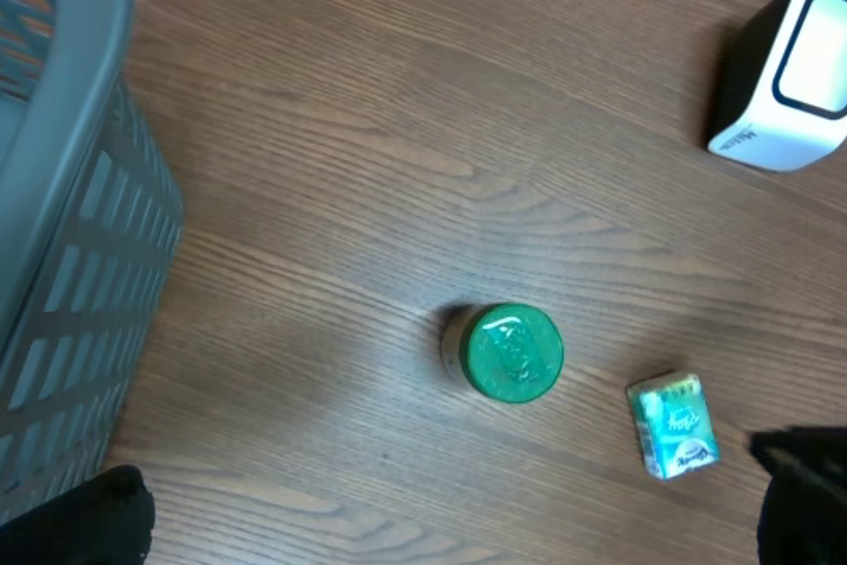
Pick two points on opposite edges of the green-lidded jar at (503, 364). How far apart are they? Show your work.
True size ≈ 6.3 cm
Edges: (503, 304), (503, 402)
Size in pixels = 402 − 304 = 98 px
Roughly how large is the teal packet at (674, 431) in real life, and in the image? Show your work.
True size ≈ 7.7 cm
Edges: (660, 376), (685, 470)
Size in pixels = √((685 − 660)² + (470 − 376)²) = 97 px
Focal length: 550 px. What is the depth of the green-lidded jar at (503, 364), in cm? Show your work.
Depth = focal length × true size / size in pixels = 550 × 6.3 / 98 = 35.4 cm
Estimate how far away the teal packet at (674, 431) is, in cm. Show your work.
Depth = focal length × true size / size in pixels = 550 × 7.7 / 97 = 43.7 cm
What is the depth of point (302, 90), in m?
0.422
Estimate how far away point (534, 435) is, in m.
0.442
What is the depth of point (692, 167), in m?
0.472
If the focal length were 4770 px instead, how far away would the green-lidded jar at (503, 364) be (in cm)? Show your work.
Depth = focal length × true size / size in pixels = 4770 × 6.3 / 98 = 306.6 cm
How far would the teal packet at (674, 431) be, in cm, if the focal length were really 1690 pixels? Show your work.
Depth = focal length × true size / size in pixels = 1690 × 7.7 / 97 = 134.2 cm
